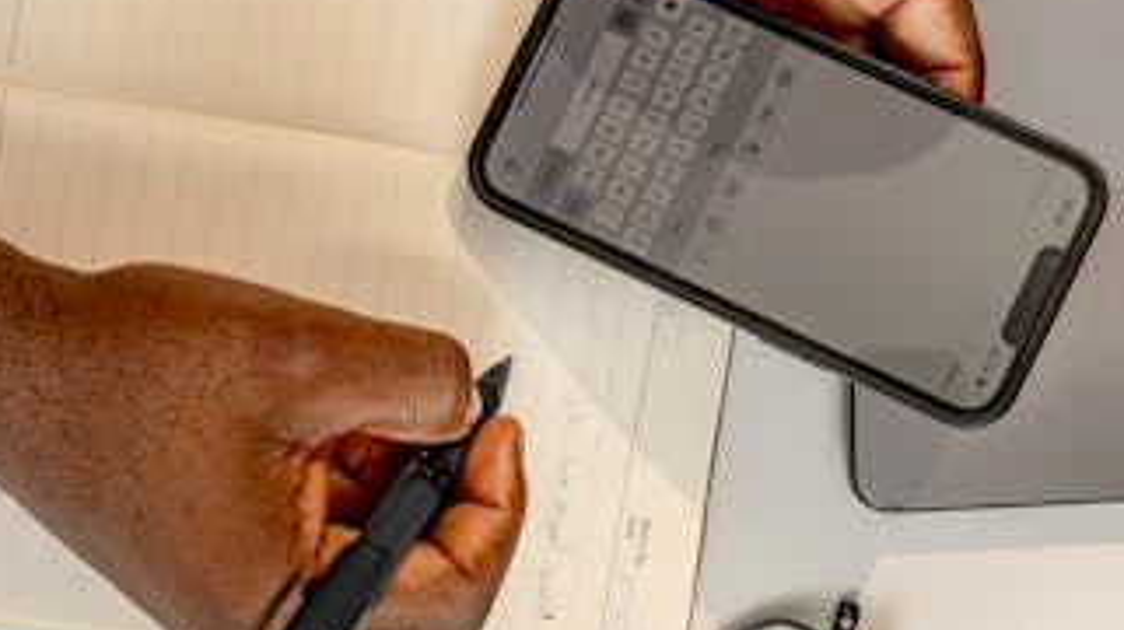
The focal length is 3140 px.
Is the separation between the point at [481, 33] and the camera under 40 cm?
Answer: No
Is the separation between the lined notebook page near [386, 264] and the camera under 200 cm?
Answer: Yes
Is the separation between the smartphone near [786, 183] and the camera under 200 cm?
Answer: Yes
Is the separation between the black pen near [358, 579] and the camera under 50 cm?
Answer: No
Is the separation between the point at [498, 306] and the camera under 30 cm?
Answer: No
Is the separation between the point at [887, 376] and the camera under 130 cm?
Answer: Yes
